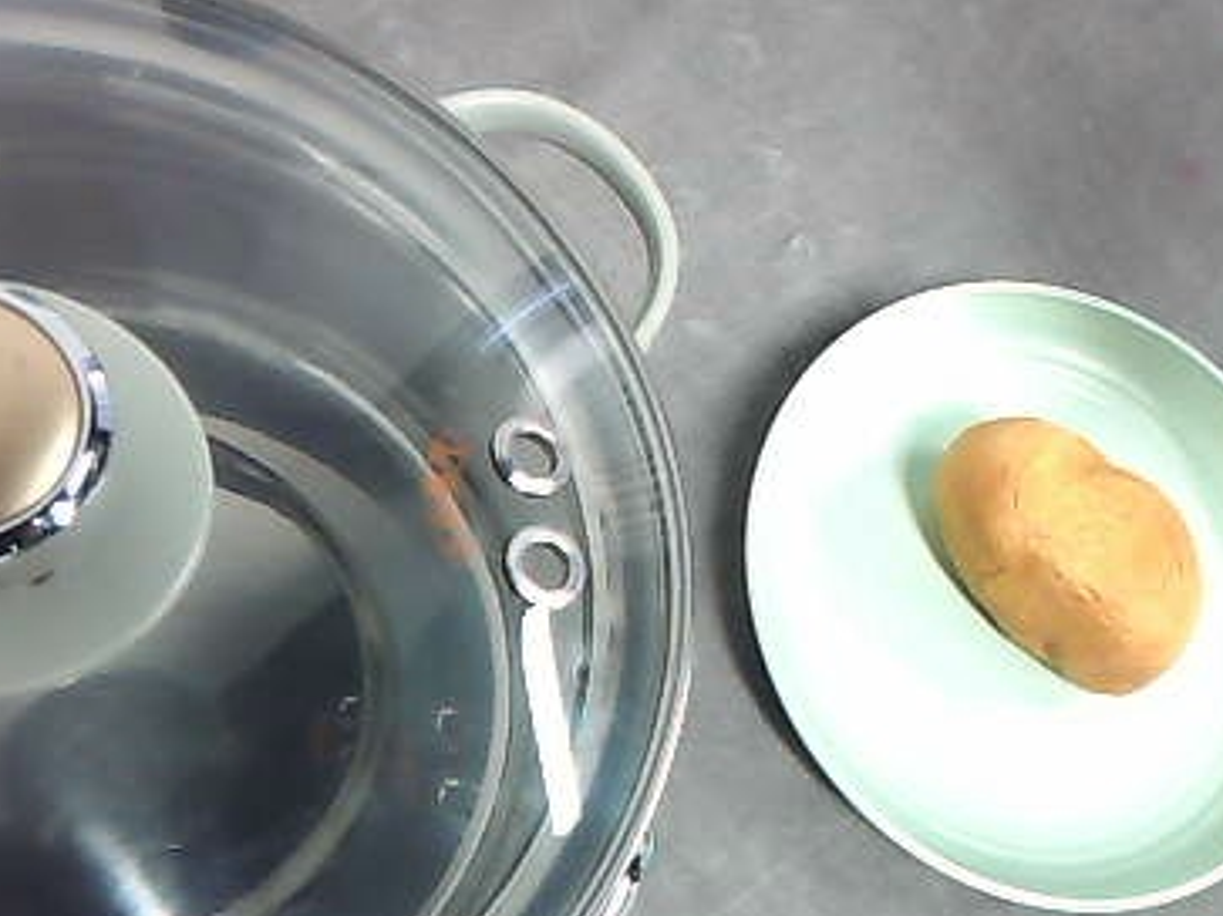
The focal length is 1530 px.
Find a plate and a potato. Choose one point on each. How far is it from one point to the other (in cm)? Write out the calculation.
Plate: at (1056, 796), depth ≈ 47.5 cm
Potato: at (1069, 550), depth ≈ 45.3 cm
Offset across the image ≈ 7.5 cm
Depth offset = 47.5 - 45.3 = 2.2 cm
Distance = √(offset across the image² + depth offset²) = √(7.5² + 2.2²) = 7.8 cm
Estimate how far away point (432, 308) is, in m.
0.341
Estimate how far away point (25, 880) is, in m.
0.352
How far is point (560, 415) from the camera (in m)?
0.316
